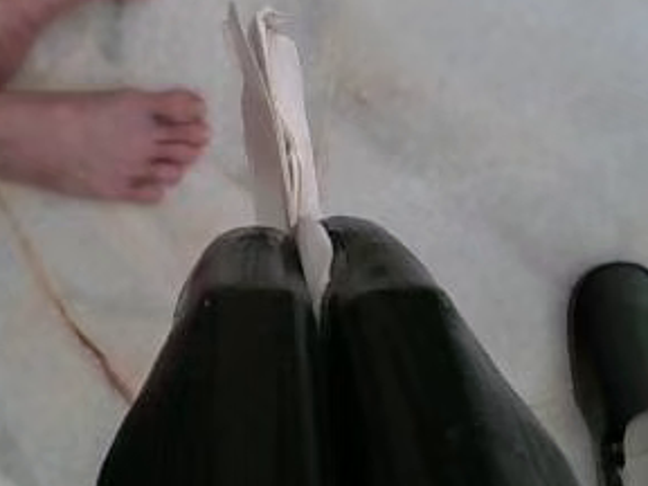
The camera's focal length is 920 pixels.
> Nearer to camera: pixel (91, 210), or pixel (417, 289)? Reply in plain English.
Looking at pixel (91, 210) and pixel (417, 289), the camera sits closer to pixel (417, 289).
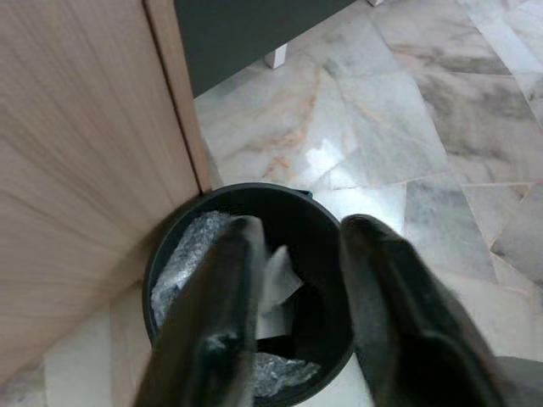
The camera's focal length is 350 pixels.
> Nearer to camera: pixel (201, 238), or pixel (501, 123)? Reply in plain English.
Looking at pixel (201, 238) and pixel (501, 123), the camera sits closer to pixel (201, 238).
